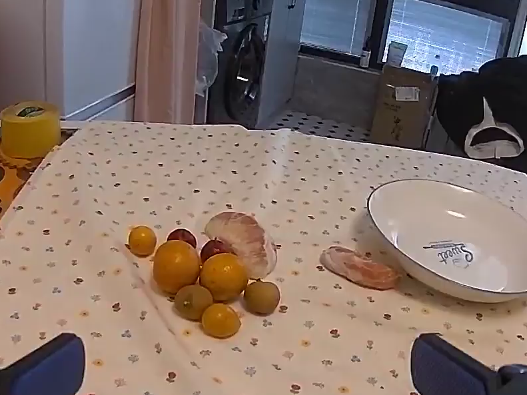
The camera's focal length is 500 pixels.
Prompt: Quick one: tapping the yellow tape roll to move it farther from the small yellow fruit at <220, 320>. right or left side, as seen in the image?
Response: right

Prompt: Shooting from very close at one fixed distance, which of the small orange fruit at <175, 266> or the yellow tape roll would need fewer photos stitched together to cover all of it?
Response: the small orange fruit

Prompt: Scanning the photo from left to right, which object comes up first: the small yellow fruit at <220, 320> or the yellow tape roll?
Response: the yellow tape roll

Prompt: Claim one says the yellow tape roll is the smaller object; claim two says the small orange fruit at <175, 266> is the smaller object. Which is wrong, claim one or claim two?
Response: claim one

